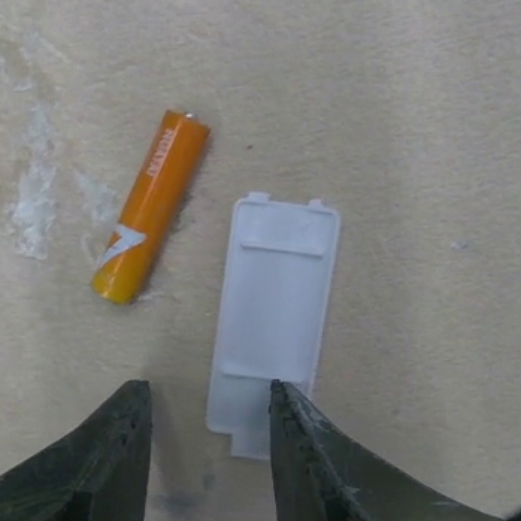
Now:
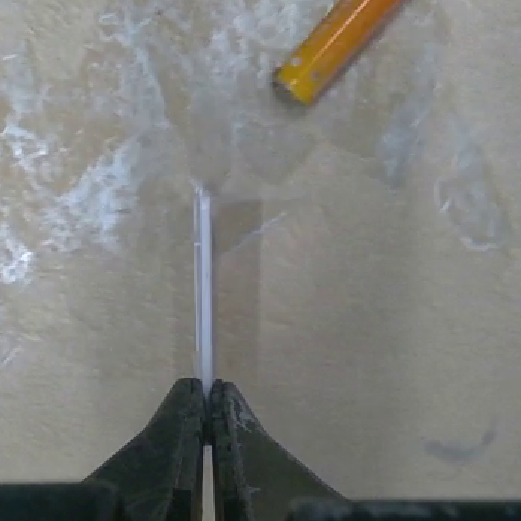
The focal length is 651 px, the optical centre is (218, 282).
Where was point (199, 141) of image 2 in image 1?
out of view
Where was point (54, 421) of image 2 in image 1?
out of view
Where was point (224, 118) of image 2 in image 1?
out of view
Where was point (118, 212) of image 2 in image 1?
out of view
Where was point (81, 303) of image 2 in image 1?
out of view
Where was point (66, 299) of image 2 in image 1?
out of view
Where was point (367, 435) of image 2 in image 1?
hidden
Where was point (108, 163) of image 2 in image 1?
out of view
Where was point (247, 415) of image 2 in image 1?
on the gripper
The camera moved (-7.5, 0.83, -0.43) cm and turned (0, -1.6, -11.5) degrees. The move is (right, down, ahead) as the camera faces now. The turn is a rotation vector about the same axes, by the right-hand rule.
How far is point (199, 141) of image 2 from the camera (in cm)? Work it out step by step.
Match in image 1: out of view, so can't triangulate
Depth ~ 15.5 cm
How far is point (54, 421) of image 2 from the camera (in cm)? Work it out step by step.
Match in image 1: out of view, so can't triangulate
Depth ~ 17.1 cm
